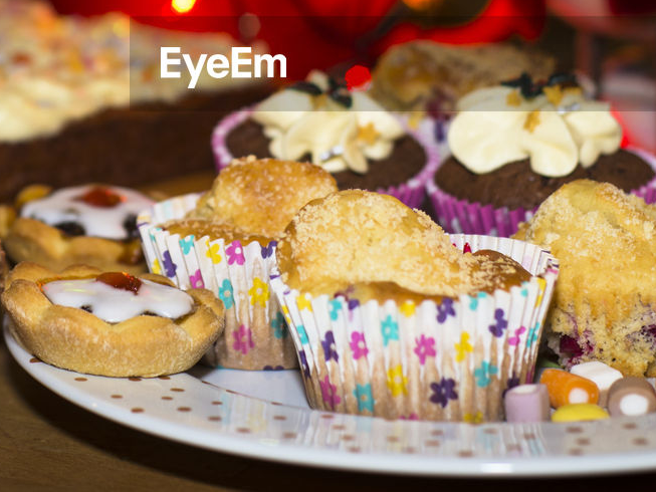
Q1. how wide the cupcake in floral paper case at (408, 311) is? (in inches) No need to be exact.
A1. 3 inches

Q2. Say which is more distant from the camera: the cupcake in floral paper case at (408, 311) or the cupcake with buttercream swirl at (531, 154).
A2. the cupcake with buttercream swirl

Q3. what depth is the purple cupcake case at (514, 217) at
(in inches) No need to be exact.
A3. 22 inches

